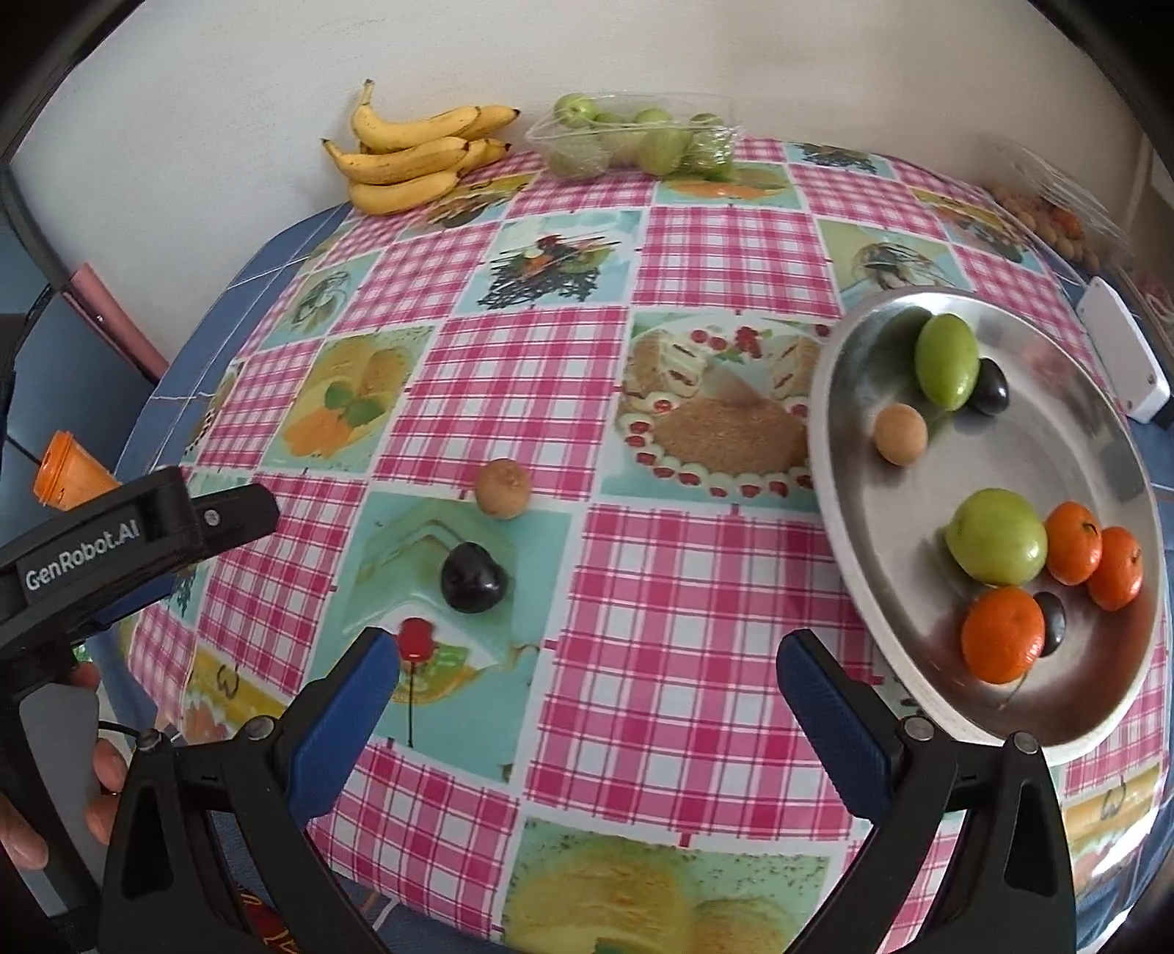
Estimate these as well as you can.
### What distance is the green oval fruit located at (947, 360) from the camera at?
about 14.9 centimeters

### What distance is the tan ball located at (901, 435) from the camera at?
about 15.0 centimeters

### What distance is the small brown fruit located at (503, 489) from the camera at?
about 17.8 centimeters

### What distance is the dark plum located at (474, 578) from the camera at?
about 16.5 centimeters

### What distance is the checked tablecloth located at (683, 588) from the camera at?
about 16.5 centimeters

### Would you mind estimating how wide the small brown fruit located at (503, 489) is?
about 2.5 centimeters

